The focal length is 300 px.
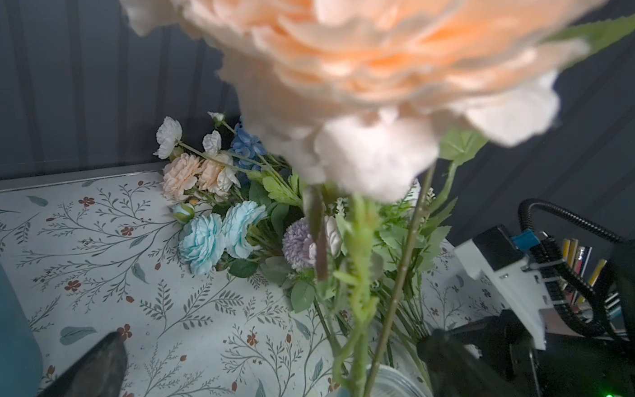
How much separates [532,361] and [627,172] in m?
0.433

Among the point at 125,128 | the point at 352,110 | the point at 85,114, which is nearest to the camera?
the point at 352,110

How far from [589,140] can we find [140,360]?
0.711 meters

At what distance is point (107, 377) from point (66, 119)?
0.454m

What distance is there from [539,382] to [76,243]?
0.487 metres

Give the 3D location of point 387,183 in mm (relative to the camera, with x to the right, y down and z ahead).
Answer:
(14, -3, 65)

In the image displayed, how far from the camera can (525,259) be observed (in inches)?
12.01

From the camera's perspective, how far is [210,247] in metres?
0.374

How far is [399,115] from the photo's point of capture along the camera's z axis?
6.2 centimetres

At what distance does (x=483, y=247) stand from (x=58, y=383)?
1.043 ft

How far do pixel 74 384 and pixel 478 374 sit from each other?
0.096 m

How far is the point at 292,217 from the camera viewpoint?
46.1cm

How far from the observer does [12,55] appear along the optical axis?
0.986 feet

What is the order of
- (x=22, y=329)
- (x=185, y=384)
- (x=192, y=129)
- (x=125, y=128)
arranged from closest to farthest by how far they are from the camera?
(x=22, y=329)
(x=185, y=384)
(x=125, y=128)
(x=192, y=129)

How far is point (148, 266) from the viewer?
1.222ft

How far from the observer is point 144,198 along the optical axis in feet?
1.436

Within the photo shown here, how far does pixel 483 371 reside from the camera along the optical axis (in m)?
0.084

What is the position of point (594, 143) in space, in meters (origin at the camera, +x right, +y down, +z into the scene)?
(0.437, -0.087, 0.551)

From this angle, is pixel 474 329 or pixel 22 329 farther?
pixel 474 329

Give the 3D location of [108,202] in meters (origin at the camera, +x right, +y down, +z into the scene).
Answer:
(-0.306, 0.006, 0.406)

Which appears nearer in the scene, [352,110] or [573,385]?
[352,110]

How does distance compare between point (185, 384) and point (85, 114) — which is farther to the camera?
point (85, 114)

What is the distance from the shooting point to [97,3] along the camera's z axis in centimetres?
32.2
